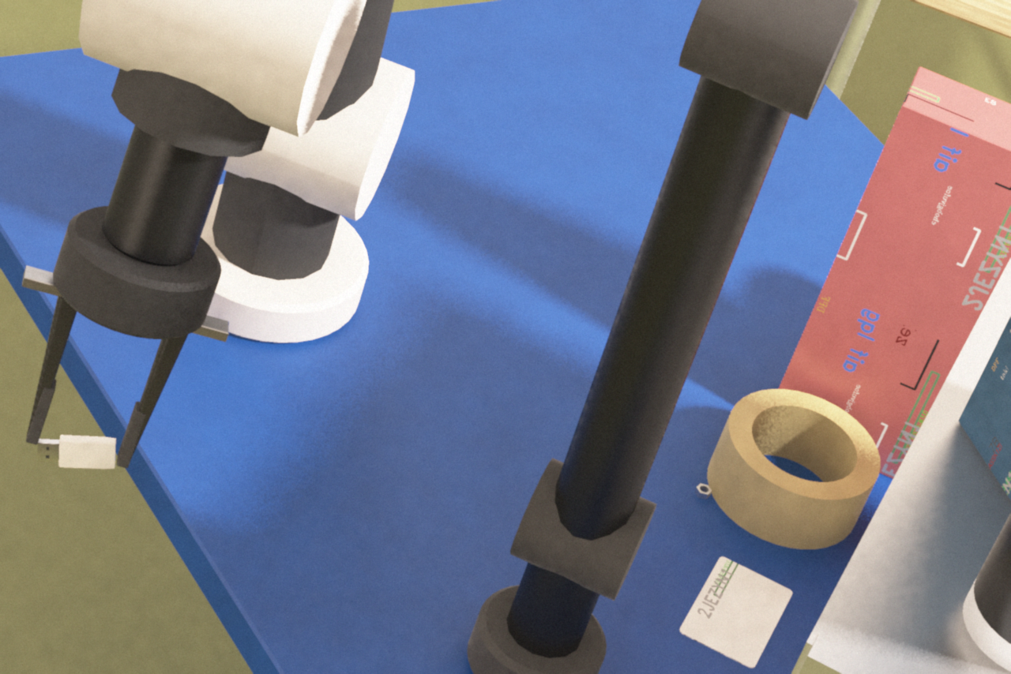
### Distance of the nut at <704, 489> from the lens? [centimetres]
It's about 184 cm away.

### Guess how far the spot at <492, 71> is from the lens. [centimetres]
About 217 cm from the camera.

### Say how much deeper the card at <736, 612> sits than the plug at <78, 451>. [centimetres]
My estimate is 29 cm.

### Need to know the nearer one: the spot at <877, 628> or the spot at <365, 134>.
The spot at <877, 628>, I think.

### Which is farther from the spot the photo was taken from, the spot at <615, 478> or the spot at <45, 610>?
The farther one is the spot at <45, 610>.

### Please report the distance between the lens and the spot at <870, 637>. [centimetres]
Around 129 cm.

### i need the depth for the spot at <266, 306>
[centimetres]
181 cm.

